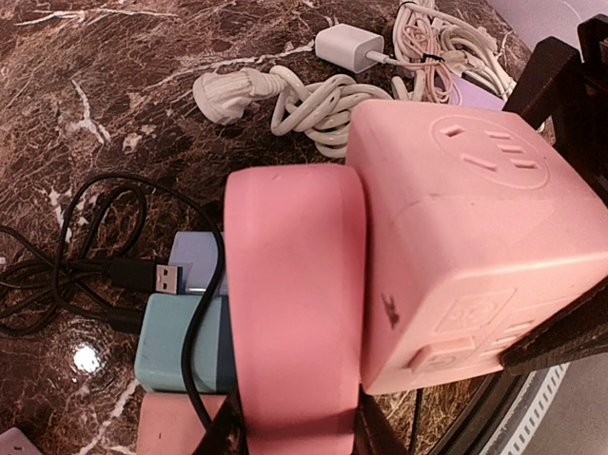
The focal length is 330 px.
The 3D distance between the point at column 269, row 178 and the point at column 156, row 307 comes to 8.6 cm.
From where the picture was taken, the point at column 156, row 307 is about 12.0 cm away.
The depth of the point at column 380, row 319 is 6.2 cm.
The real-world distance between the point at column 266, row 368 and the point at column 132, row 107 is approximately 21.3 cm.
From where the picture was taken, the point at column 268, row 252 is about 6.4 cm away.
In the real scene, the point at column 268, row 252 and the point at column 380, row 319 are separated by 2.6 cm, point to point.
